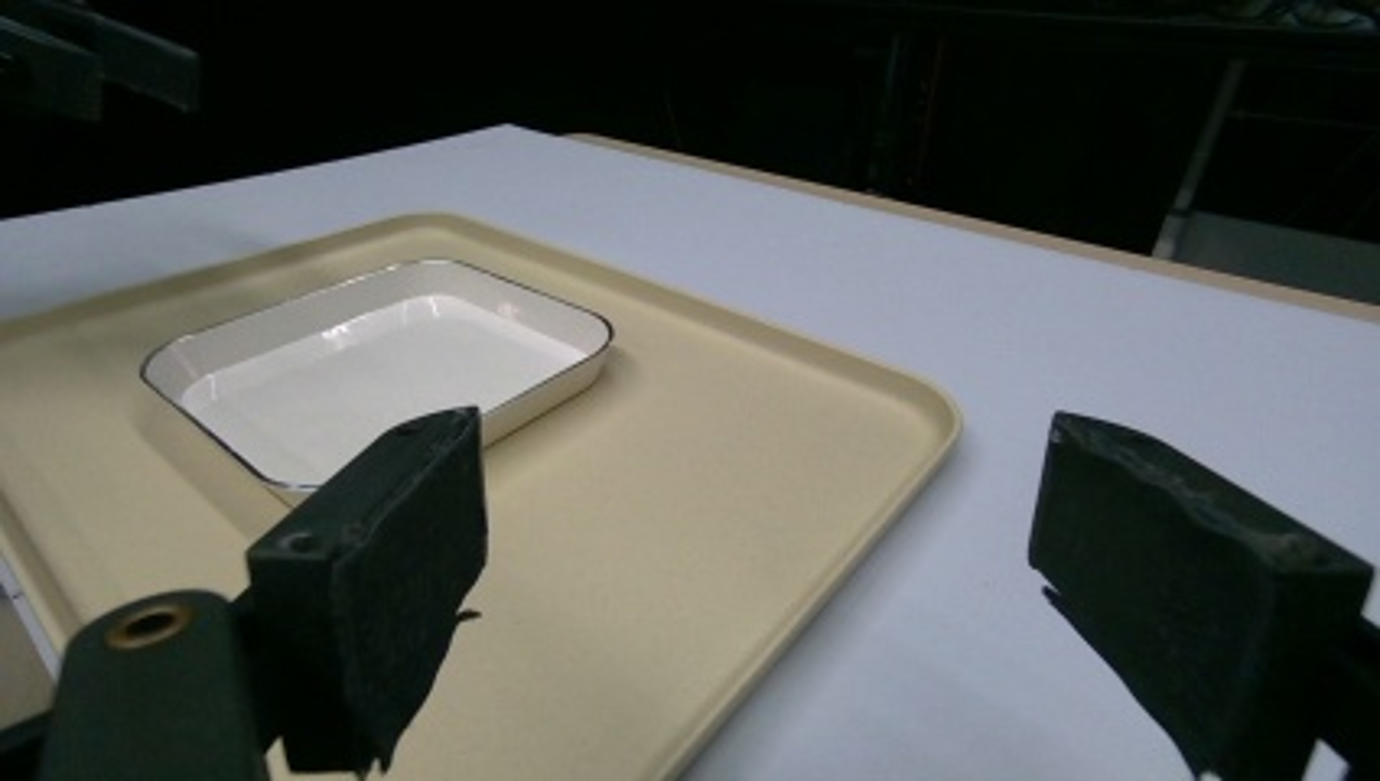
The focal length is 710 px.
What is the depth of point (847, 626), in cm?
21.1
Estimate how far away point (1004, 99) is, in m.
1.601
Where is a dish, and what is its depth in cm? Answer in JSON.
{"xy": [385, 369], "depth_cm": 32.5}
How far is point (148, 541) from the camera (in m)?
0.233
